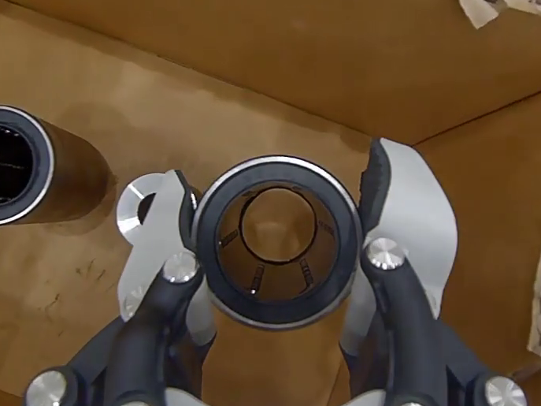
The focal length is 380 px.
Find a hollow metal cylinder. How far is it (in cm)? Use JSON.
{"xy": [1, 165], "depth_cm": 17.3}
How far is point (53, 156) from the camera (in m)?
0.157
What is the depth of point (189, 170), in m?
0.229
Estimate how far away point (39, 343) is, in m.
0.209
